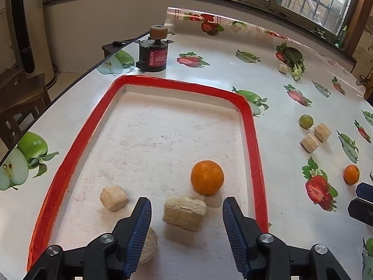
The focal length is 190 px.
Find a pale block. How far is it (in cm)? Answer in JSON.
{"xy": [185, 212], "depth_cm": 15.8}
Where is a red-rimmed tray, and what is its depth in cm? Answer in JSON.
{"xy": [253, 135], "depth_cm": 23.1}
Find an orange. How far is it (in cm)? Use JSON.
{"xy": [207, 177], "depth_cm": 18.1}
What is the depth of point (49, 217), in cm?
13.6
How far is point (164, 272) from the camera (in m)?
0.143
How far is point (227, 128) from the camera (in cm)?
26.9
